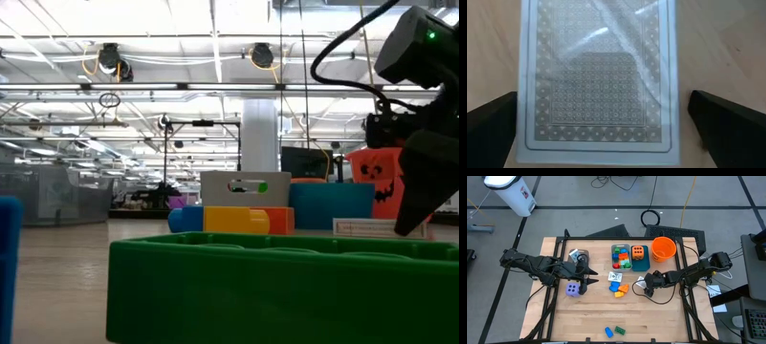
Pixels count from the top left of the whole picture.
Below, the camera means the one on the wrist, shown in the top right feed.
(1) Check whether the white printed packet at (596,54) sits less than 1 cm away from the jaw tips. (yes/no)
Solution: no
